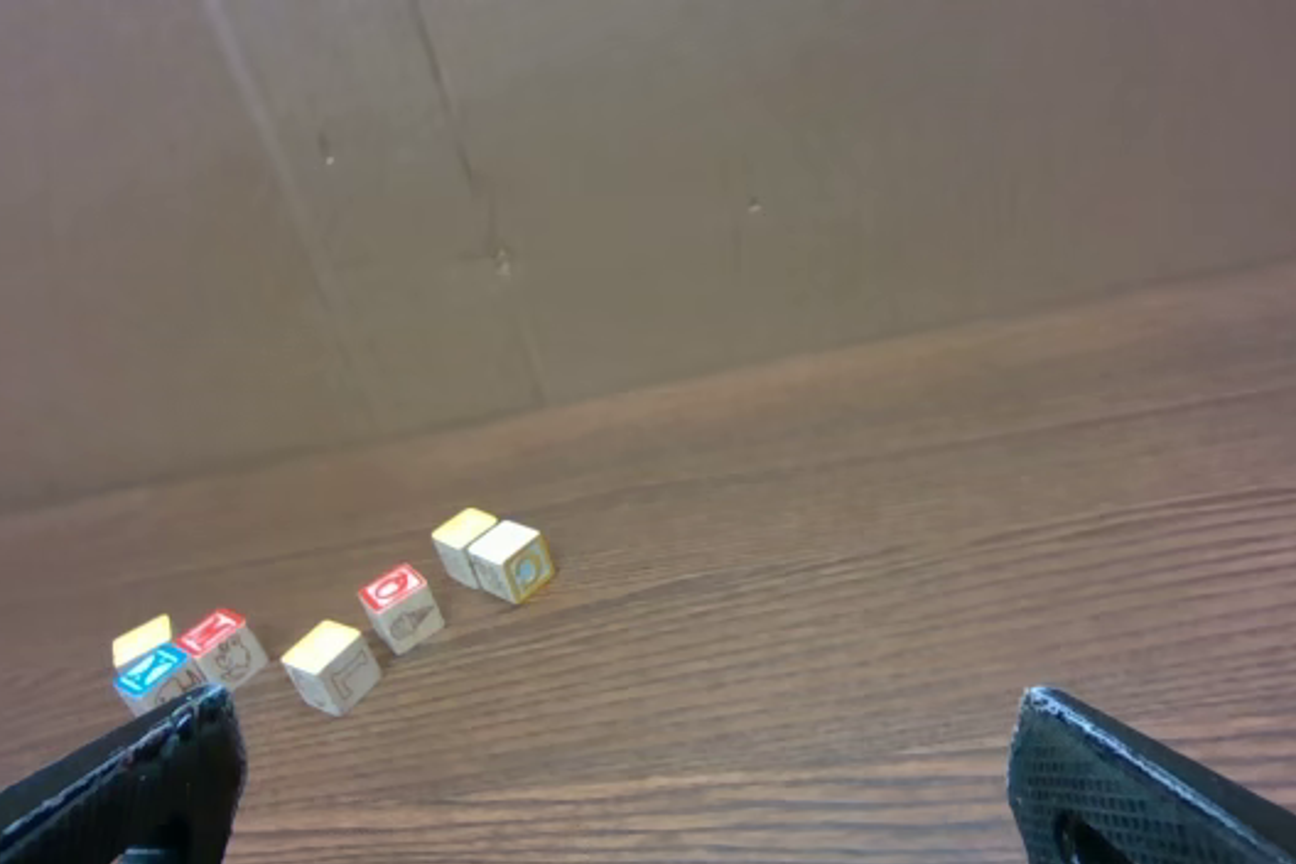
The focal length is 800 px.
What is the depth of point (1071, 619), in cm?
32.3
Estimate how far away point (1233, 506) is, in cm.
35.6
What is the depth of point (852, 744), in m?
0.299
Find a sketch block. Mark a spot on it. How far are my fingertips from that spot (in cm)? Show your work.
Where the fingertips would meet: at (619, 730), depth ≈ 9.5 cm
Sketch block: at (330, 663), depth ≈ 38.0 cm
Ahead = object depth - fingertip depth = 38.0 - 9.5 = 28.5 cm
Right of the fingertips ≈ -13.9 cm
Down from the fingertips ≈ 7.3 cm
Distance = sqrt(ahead^2 + right^2 + down^2) = sqrt(28.5^2 + (-13.9)^2 + 7.3^2) = 32.5 cm
